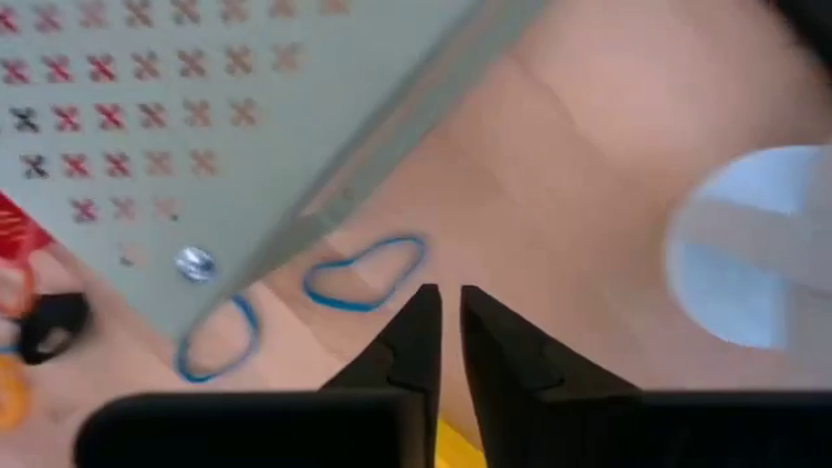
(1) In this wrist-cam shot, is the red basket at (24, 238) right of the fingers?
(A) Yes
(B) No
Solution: (B) No
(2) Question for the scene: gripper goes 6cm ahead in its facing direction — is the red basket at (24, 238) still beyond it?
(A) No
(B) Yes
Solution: (B) Yes
